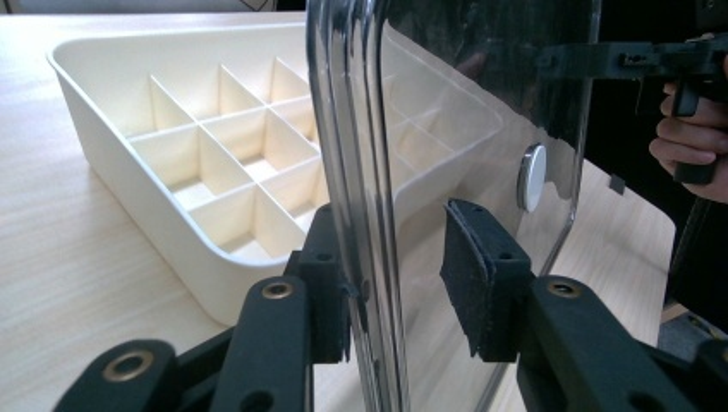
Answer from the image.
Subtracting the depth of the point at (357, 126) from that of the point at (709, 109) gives 215 mm.
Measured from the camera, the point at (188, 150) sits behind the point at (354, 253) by 174 mm.
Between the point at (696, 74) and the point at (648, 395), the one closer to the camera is the point at (648, 395).
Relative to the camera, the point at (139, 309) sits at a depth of 203 mm.
